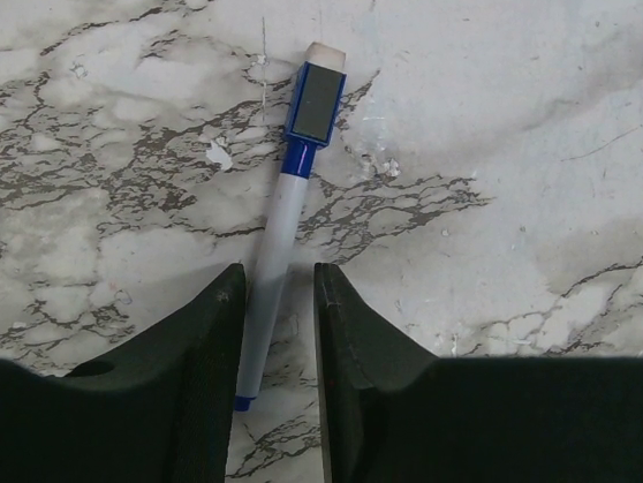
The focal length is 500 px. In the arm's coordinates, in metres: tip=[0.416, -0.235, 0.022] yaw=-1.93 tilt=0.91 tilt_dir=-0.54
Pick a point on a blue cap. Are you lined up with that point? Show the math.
Blue cap: pixel (247, 402)
Going straight down, the gripper lands at: (279, 274)
Error right in the picture ≈ -0.010 m
Error up in the picture ≈ -0.039 m
Picture right, in the arm's axes = (cos(yaw), sin(yaw)) = (cos(-1.93), sin(-1.93)) = (-0.352, -0.936)
Picture up, in the arm's axes = (-sin(yaw), cos(yaw)) = (0.936, -0.352)
Move = error right × picture right + error up × picture up = -0.010 × (-0.352, -0.936) + (-0.039) × (0.936, -0.352) = (-0.033, 0.023) m
Target = tip + move = (0.416, -0.235) + (-0.033, 0.023) = (0.383, -0.212) m
Length of the move = √((-0.033)² + 0.023²) = 0.040 m
Lined up (within 0.02 m)? 0.040 ≥ 0.02, so no
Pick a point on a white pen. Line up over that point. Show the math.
White pen: pixel (322, 76)
Going straight down, the gripper lands at: (279, 274)
Error right in the picture ≈ 0.011 m
Error up in the picture ≈ 0.058 m
Picture right, in the arm's axes = (cos(yaw), sin(yaw)) = (cos(-1.93), sin(-1.93)) = (-0.352, -0.936)
Picture up, in the arm's axes = (-sin(yaw), cos(yaw)) = (0.936, -0.352)
Move = error right × picture right + error up × picture up = 0.011 × (-0.352, -0.936) + 0.058 × (0.936, -0.352) = (0.050, -0.031) m
Target = tip + move = (0.416, -0.235) + (0.050, -0.031) = (0.466, -0.266) m
Length of the move = √(0.050² + (-0.031)²) = 0.059 m
Lined up to begin with (within 0.02 m)? 0.059 ≥ 0.02, so no
